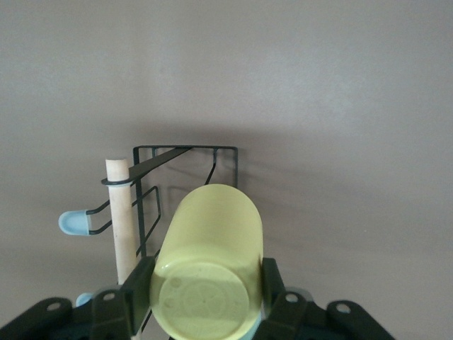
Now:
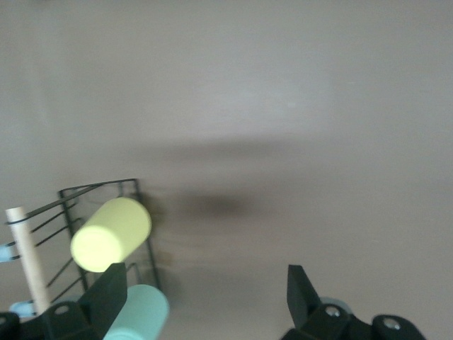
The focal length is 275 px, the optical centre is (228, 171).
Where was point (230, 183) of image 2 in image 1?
[361, 174]
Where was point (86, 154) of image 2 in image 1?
[178, 104]
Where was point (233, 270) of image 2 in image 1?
[336, 285]
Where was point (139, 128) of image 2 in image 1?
[256, 80]
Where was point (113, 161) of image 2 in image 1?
[211, 119]
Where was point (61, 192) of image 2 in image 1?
[136, 149]
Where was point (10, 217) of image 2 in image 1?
[110, 174]
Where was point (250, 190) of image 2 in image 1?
[386, 188]
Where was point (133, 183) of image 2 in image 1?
[231, 152]
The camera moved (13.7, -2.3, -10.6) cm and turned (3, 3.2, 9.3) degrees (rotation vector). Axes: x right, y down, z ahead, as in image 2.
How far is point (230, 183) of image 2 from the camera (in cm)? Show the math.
Same point in image 1: (361, 174)
Lens distortion: small
Without the rotation = (361, 174) rotated by (-3, -3.2, -9.3) degrees = (343, 168)
Shift in x = 343 − 230 = 113 px
Pixels from centre = 343 − 228 = 115 px
Depth = (focal length × move right − pixels from centre × move ahead) / shift = (275 × 13.7 − 115 × (-10.6)) / 113 = (3767.5 − (-1219)) / 113 = 4986.5 / 113 = 44.1 cm
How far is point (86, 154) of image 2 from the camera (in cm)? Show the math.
Same point in image 1: (178, 104)
Lens distortion: small
Without the rotation = (178, 104) rotated by (-3, -3.2, -9.3) degrees = (154, 128)
Shift in x = 154 − 86 = 68 px
Pixels from centre = 154 − 228 = -74 px
Depth = (focal length × move right − pixels from centre × move ahead) / shift = (275 × 13.7 − (-74) × (-10.6)) / 68 = (3767.5 − 784.4) / 68 = 2983.1 / 68 = 43.9 cm
